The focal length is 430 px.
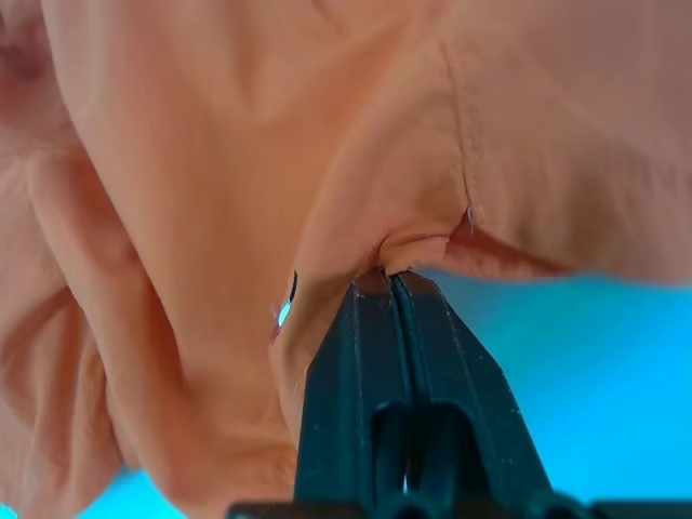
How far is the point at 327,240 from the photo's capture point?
3.56 inches

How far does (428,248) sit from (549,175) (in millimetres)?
27

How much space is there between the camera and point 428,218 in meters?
0.090

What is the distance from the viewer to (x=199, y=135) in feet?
0.358

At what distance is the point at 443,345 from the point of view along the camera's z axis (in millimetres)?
69

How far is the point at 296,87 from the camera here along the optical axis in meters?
0.103

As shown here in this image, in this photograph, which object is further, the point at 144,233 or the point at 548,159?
the point at 144,233

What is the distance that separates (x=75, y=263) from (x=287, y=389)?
7.6 centimetres

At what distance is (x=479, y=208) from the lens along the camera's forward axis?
87 millimetres

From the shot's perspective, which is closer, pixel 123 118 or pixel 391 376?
pixel 391 376

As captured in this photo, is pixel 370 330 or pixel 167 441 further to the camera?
pixel 167 441

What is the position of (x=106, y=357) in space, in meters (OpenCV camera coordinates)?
(-0.076, 0.030, 0.135)

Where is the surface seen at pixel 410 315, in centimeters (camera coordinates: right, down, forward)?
(1.1, 0.9, 7.5)

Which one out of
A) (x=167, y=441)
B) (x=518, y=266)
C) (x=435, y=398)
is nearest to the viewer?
(x=435, y=398)

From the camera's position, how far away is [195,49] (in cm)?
10.7

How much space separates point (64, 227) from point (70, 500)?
0.398ft

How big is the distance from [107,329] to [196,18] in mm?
93

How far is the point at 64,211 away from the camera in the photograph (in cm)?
12.5

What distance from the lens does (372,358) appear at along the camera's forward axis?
0.067 meters

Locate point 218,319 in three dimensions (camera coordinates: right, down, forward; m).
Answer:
(-0.036, 0.016, 0.121)

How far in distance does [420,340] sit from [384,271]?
0.068 ft

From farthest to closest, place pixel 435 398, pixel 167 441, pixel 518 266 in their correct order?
pixel 167 441
pixel 518 266
pixel 435 398

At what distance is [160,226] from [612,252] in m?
0.106
